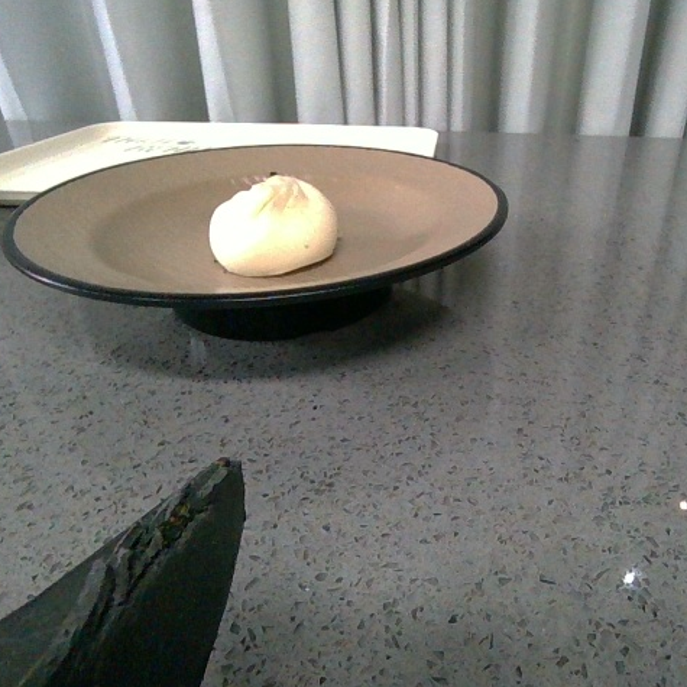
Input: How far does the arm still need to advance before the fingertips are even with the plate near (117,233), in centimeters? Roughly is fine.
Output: 19
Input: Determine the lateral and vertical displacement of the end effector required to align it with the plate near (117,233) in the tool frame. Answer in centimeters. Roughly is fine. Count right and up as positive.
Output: [-15, -2]
